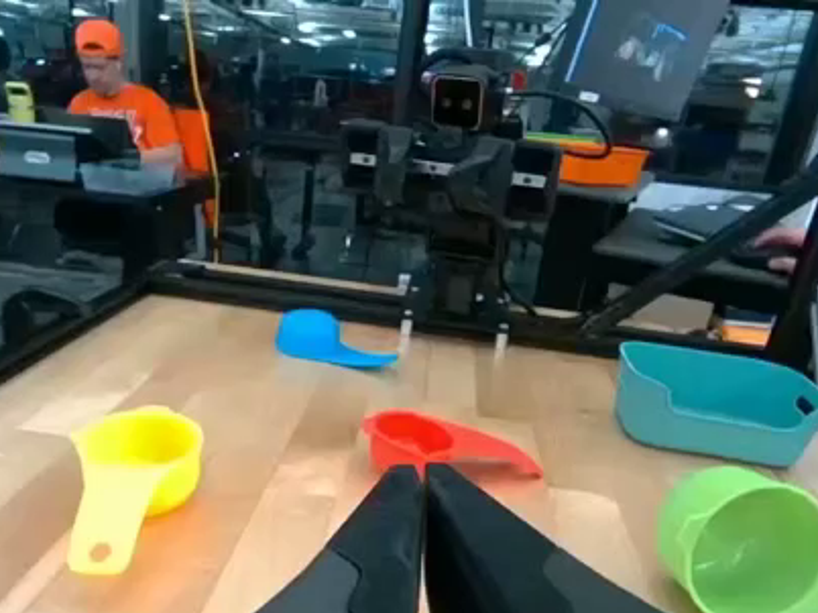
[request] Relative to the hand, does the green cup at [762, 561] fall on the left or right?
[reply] That's right.
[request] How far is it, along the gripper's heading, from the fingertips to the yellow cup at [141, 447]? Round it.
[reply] About 11 inches, forward only.
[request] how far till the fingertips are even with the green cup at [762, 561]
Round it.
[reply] 8 inches along the approach axis.
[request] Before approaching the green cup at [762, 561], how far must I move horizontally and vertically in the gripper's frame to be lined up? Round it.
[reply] The sideways and vertical offset from the gripper's axis to the green cup at [762, 561] is 8 inches to the right and 6 inches down.
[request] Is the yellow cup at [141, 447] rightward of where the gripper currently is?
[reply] no
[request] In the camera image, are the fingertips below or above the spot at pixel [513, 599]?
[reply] In the camera image, the fingertips are above the spot at pixel [513, 599].
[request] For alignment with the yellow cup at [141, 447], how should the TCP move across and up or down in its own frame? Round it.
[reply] Move 6 inches to the left and 5 inches down.
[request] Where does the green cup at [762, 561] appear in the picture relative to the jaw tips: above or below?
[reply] In the picture, the green cup at [762, 561] is below the jaw tips.
